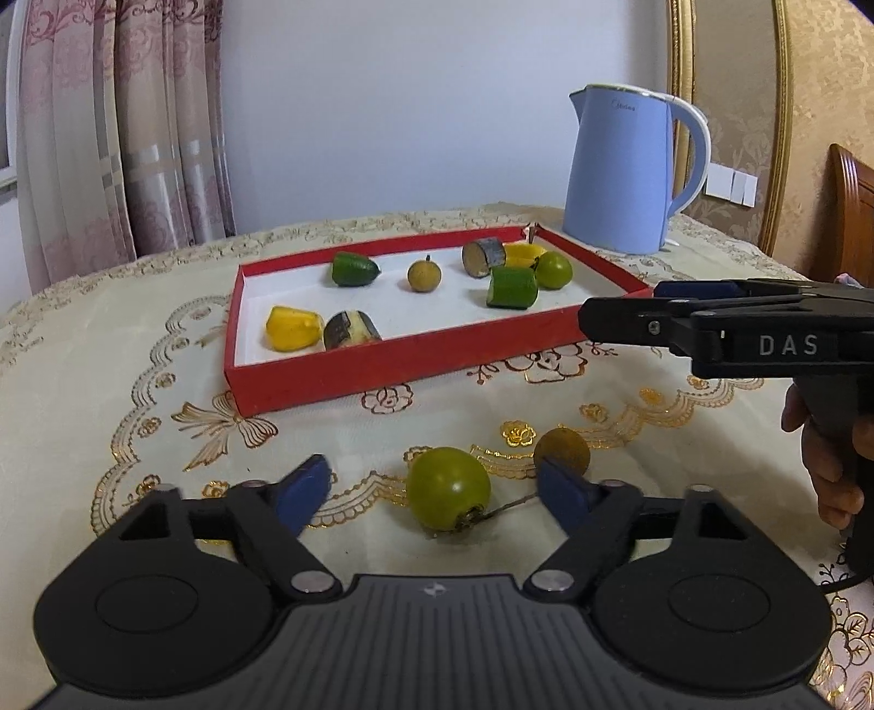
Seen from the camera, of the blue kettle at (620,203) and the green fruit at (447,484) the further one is the blue kettle.
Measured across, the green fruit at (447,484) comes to 35 millimeters.
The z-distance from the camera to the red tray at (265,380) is 212 millimeters.
